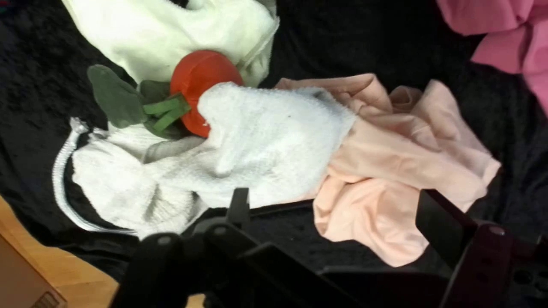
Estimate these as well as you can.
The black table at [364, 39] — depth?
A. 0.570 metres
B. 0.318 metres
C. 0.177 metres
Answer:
B.
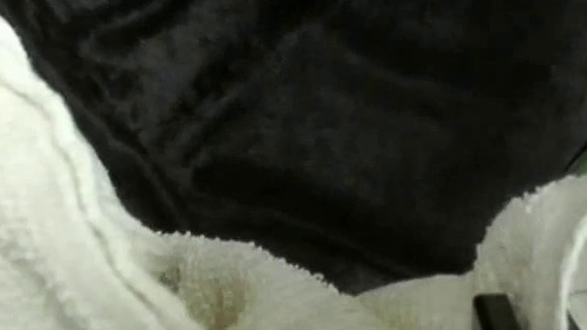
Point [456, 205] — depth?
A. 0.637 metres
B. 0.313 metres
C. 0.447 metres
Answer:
B.
